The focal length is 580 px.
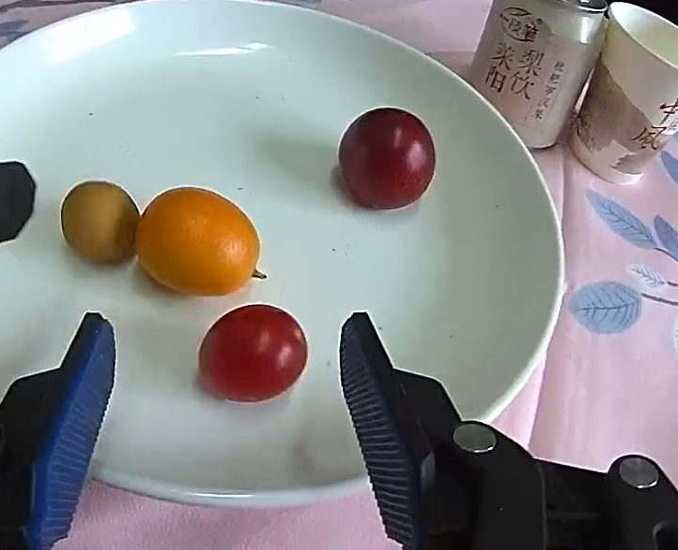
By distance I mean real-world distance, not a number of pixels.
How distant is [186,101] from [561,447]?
22.6cm

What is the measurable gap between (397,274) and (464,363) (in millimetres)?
51

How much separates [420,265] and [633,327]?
10.6 cm

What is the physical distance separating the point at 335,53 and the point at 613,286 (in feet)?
0.602

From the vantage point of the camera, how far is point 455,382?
0.598 ft

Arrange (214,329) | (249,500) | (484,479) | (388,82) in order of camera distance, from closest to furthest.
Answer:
(484,479)
(249,500)
(214,329)
(388,82)

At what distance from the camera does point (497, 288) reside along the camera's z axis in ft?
0.708

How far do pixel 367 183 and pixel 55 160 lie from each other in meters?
0.133

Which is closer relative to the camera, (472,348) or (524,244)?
(472,348)

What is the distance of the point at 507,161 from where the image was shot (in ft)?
0.812

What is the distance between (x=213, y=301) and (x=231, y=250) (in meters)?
0.026

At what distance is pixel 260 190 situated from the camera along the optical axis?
23.9 centimetres

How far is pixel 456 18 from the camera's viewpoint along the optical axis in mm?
390

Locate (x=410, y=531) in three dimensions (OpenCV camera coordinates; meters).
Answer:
(0.012, 0.037, 0.078)

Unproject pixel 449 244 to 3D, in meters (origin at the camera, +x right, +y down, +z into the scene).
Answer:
(0.047, -0.012, 0.239)

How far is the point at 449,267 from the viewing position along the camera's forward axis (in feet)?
0.758

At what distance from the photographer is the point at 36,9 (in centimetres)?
30.5

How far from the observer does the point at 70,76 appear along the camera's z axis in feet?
0.793

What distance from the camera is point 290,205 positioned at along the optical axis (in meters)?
0.237

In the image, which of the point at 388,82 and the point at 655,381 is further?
the point at 388,82

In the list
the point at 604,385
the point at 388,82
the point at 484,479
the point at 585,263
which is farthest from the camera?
the point at 388,82

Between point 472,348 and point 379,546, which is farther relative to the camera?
point 472,348

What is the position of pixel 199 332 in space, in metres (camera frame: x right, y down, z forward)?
(-0.046, 0.020, 0.190)
